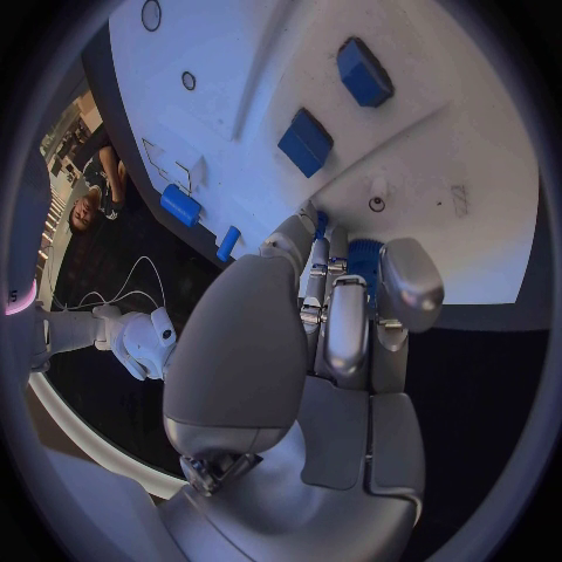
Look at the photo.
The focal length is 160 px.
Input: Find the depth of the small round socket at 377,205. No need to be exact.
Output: Around 3 inches.
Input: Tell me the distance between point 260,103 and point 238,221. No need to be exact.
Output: Around 6 inches.
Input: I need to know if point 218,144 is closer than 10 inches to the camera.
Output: Yes.
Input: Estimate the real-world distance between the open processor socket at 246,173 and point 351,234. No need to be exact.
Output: Not visible.
